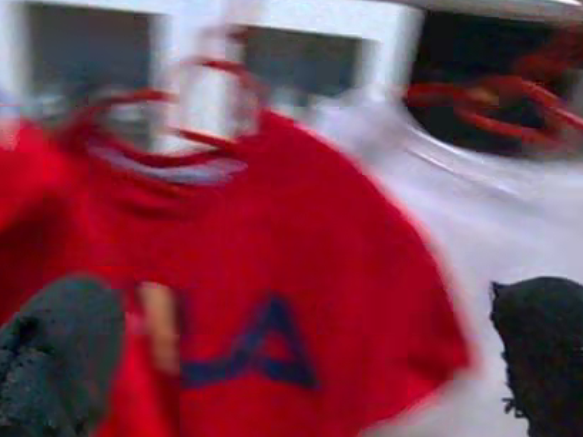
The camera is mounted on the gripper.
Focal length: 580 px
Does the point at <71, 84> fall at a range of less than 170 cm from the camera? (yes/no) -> Yes
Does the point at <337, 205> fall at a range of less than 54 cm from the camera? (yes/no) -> Yes
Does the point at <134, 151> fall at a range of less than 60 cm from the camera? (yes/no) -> Yes
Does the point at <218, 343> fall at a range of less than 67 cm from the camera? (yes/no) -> Yes
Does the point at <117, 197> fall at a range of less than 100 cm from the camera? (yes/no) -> Yes
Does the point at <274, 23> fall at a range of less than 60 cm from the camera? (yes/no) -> No
